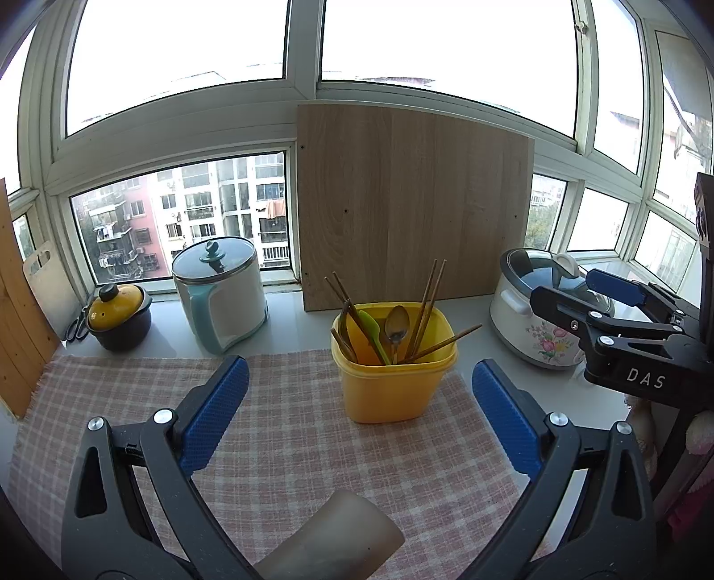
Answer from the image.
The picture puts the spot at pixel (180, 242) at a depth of 576 mm.
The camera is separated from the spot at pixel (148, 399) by 332 mm.
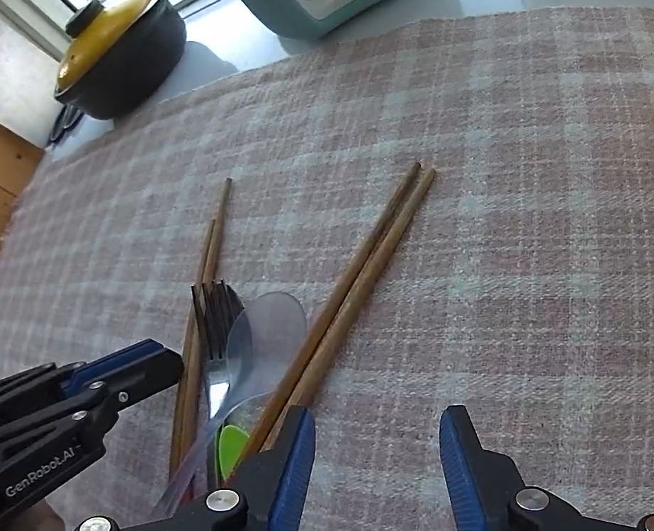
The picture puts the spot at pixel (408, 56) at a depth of 244 mm.
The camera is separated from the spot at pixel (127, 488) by 212 mm.
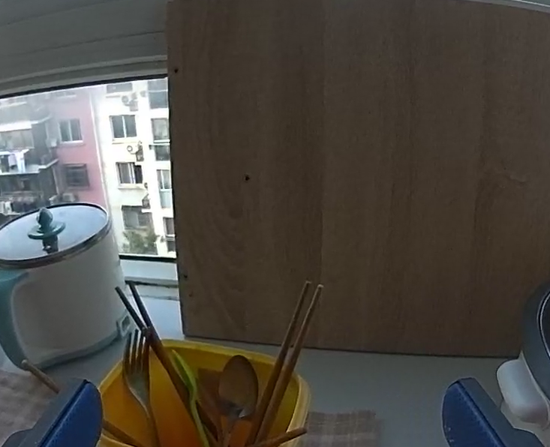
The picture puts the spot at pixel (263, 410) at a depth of 321 mm.
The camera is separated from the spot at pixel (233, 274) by 545 mm.
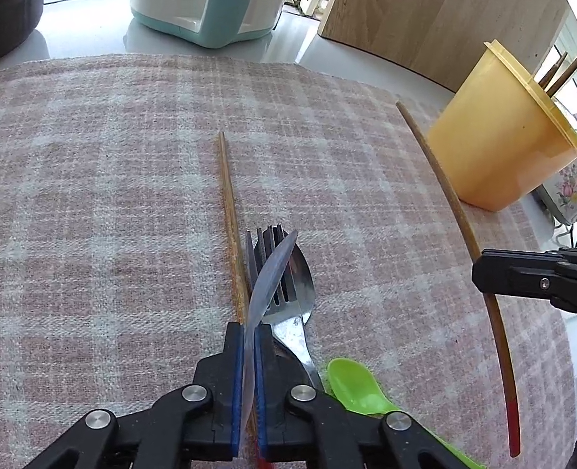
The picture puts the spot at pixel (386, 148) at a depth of 263 mm.
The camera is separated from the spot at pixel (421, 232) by 226 mm.
